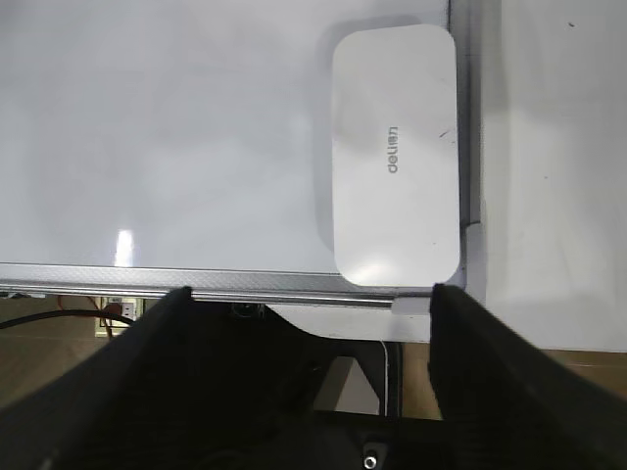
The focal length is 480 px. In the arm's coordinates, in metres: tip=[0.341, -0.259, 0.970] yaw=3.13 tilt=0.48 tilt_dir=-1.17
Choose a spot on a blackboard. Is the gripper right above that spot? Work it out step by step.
Blackboard: at (168, 128)
Where the gripper would land: (355, 269)
Gap right in the image ≈ -0.117 m
Gap up in the image ≈ 0.082 m
Image right, in the arm's axes = (cos(yaw), sin(yaw)) = (cos(3.13), sin(3.13)) = (-1.000, 0.012)
Image up, in the arm's axes = (-sin(yaw), cos(yaw)) = (-0.012, -1.000)
Move = gap right × image right + gap up × image up = -0.117 × (-1.000, 0.012) + 0.082 × (-0.012, -1.000) = (0.116, -0.083) m
Target = tip + move = (0.341, -0.259) + (0.116, -0.083) = (0.457, -0.342) m
Length of the move = √(0.116² + (-0.083)²) = 0.143 m
Lined up (within 0.02 m)? 0.143 ≥ 0.02, so no
